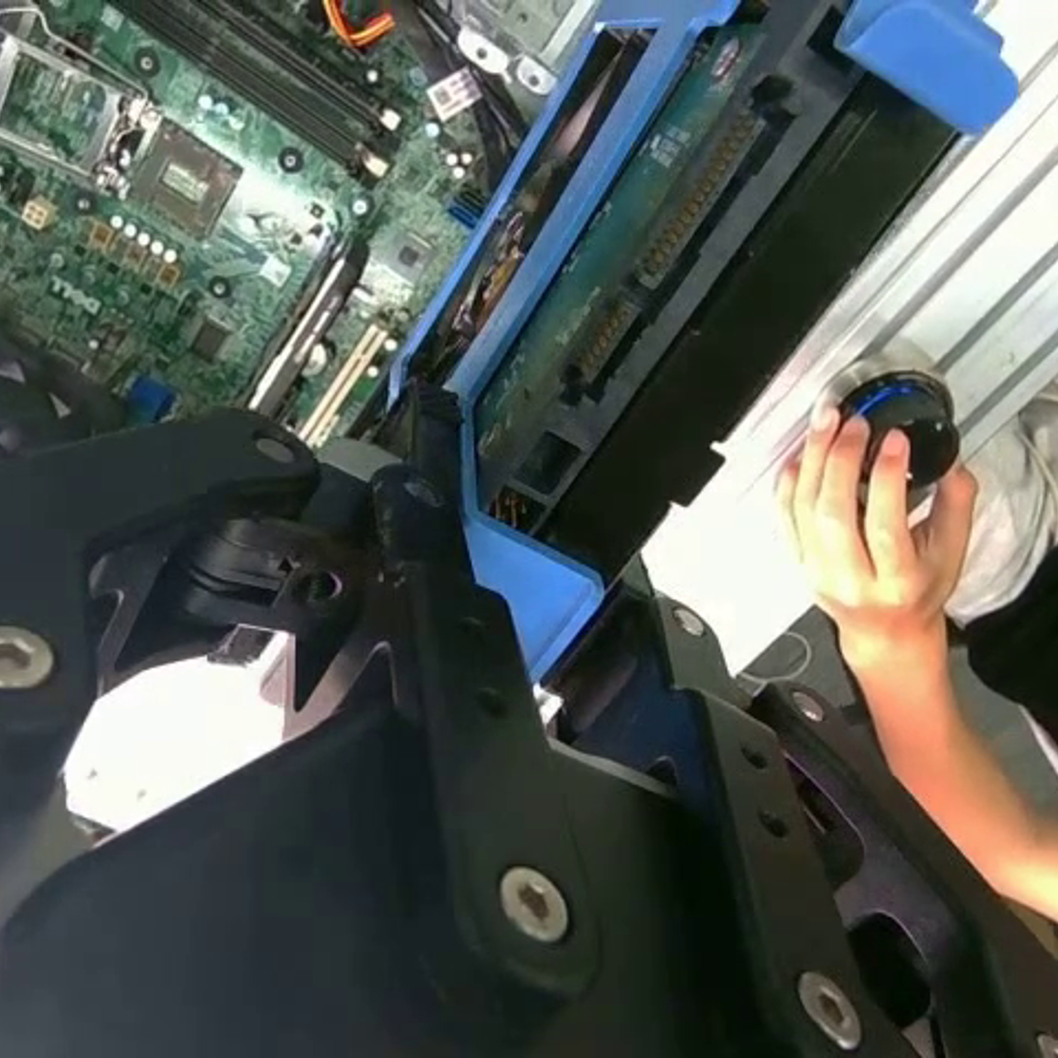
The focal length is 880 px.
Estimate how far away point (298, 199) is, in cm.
42.3
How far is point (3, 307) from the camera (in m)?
0.454
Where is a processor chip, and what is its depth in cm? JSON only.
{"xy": [186, 177], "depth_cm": 41.8}
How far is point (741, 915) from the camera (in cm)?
7.3
